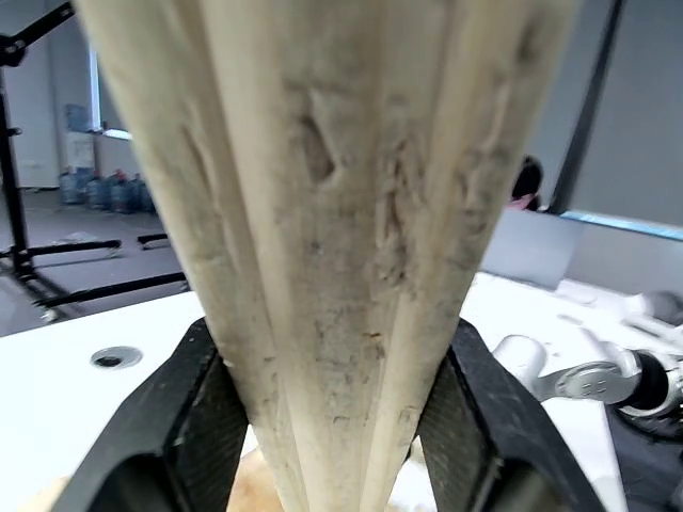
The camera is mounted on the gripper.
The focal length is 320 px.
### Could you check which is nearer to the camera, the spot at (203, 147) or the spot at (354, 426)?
the spot at (203, 147)

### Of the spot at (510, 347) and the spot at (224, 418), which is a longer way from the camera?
the spot at (510, 347)

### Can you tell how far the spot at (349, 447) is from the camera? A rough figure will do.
approximately 0.08 meters

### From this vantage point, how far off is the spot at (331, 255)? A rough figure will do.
approximately 0.05 meters

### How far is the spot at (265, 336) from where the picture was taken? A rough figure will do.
approximately 0.06 meters

